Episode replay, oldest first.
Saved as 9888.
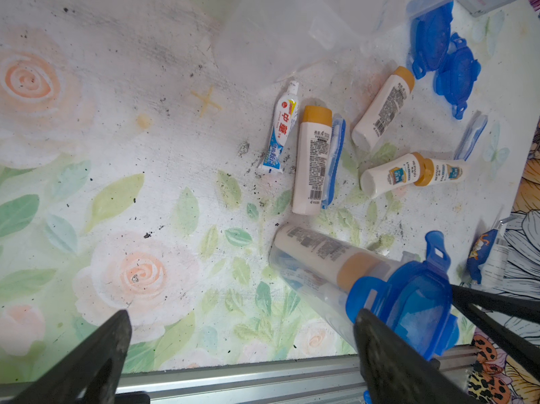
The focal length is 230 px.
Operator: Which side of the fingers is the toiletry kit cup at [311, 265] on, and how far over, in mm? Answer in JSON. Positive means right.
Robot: {"right_mm": 62}
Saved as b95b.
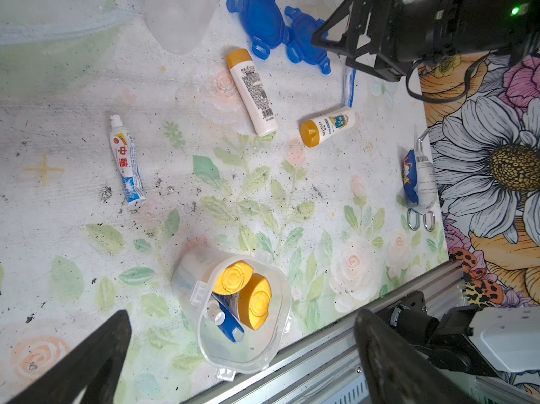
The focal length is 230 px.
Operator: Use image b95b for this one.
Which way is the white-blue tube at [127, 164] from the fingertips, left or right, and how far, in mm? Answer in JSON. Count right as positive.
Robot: {"right_mm": -131}
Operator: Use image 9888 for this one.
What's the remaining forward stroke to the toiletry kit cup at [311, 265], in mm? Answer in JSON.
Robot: {"result_mm": 100}
